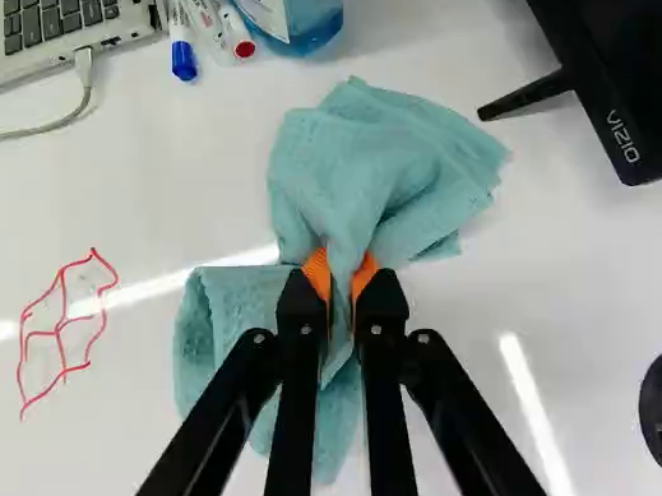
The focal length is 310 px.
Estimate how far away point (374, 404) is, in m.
0.098
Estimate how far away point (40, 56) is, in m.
0.245
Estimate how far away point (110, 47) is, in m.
0.252
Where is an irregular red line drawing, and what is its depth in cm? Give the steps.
Pixel: (63, 323)
Endpoints: (17, 381), (115, 272)
Apparent size = sqrt((115 - 17)^2 + (381 - 272)^2) = 147 px
Actual size ≈ 9.8 cm
Depth = focal length * actual size / apparent size = 310 * 9.8 / 147 = 20.7 cm
